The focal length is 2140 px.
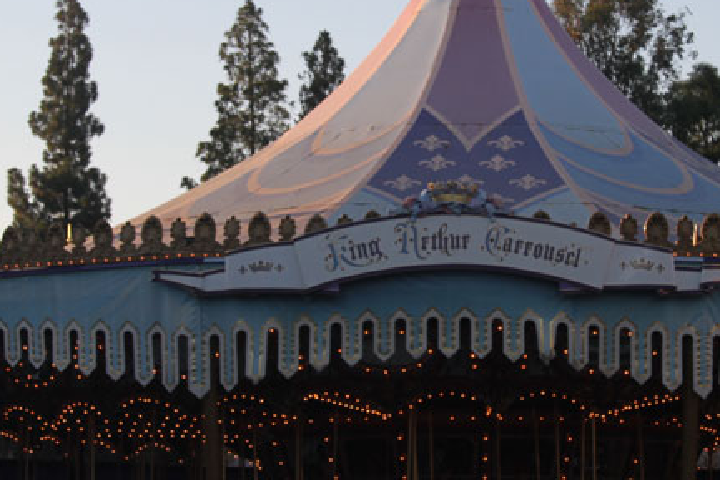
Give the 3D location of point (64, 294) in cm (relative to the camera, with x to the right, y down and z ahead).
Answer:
(-346, 64, 2535)

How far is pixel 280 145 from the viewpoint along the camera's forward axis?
30.5m

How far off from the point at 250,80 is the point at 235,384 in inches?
1711

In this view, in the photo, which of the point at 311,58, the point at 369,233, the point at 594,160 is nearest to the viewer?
the point at 369,233

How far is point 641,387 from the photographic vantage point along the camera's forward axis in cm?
2764

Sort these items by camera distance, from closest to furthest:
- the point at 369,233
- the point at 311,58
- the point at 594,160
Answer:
the point at 369,233 → the point at 594,160 → the point at 311,58

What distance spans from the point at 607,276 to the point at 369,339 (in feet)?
9.99

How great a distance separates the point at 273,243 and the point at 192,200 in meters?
5.88

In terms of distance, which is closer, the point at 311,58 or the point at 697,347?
the point at 697,347

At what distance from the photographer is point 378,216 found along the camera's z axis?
940 inches

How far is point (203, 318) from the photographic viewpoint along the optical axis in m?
24.5

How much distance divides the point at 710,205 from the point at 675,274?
432cm

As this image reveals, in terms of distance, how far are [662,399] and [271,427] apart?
543 cm

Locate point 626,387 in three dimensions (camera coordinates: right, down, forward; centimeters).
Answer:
(341, 190, 2751)

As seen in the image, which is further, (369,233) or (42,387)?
(42,387)

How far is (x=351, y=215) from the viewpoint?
2656 cm

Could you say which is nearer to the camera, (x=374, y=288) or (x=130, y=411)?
(x=374, y=288)

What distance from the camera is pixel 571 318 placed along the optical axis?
23.8 meters

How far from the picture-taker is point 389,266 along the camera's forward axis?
2364 cm

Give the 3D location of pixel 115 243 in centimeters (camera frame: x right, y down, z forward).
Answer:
(-288, 3, 2546)

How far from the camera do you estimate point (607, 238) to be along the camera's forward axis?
23.8 meters

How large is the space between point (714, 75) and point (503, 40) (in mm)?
27447

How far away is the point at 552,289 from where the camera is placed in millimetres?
23872
